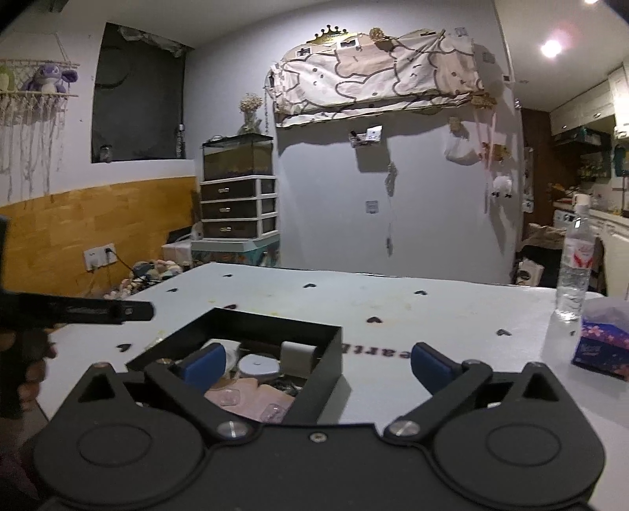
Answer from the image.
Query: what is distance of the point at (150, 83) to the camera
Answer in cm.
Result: Depth: 117.0 cm.
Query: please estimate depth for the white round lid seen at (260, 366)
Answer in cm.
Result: The depth is 35.0 cm.
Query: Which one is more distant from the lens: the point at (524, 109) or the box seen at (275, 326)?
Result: My answer is the point at (524, 109).
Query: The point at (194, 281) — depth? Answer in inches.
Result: 29.1 in from the camera.
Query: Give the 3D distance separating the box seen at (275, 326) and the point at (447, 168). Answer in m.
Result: Around 1.048 m.
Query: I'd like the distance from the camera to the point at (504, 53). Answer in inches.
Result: 31.7 in, roughly.
